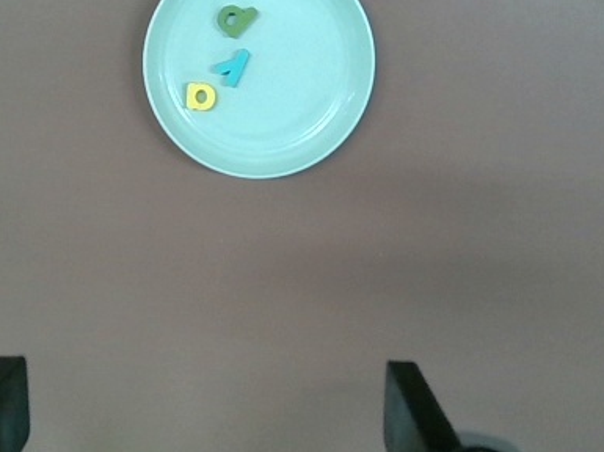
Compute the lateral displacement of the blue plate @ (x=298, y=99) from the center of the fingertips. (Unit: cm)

It comes to 5.7 cm right.

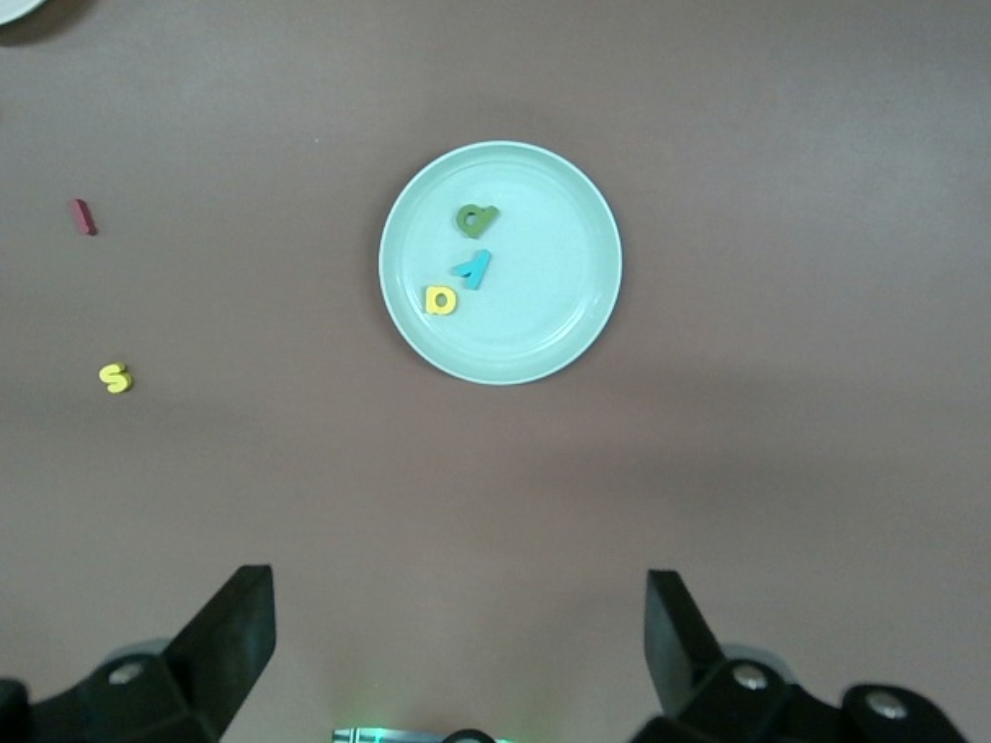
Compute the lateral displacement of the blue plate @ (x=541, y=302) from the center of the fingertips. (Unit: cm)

It comes to 4.4 cm right.

